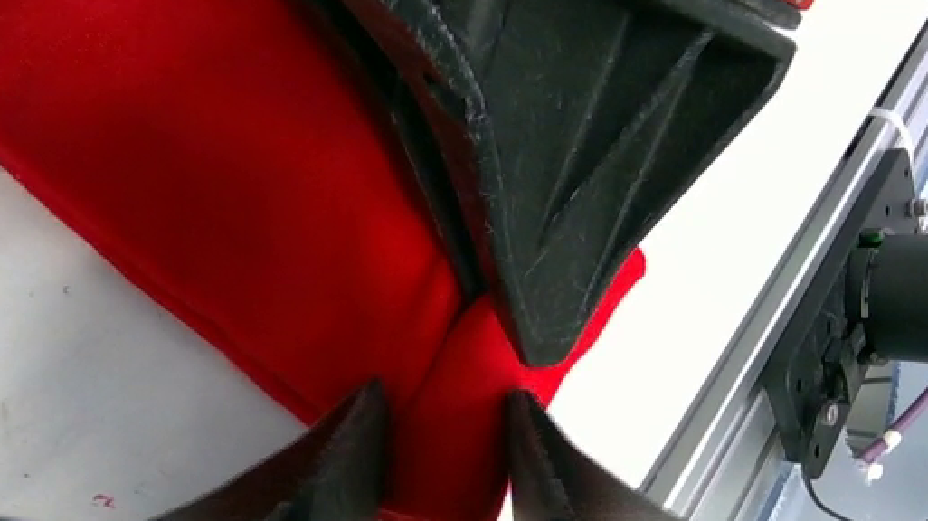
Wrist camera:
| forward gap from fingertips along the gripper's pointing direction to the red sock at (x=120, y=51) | 29 millimetres |
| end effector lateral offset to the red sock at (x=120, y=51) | Left 55 millimetres |
